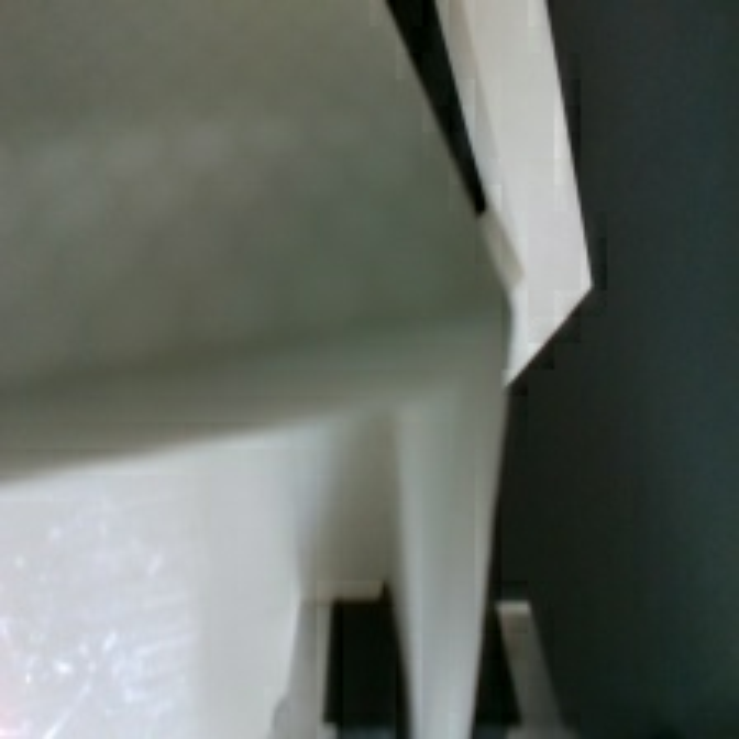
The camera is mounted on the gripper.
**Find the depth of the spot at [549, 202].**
6 inches

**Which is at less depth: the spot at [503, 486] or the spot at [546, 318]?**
the spot at [546, 318]

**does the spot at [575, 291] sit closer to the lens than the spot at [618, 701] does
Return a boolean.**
true

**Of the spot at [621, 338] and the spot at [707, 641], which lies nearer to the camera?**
the spot at [621, 338]

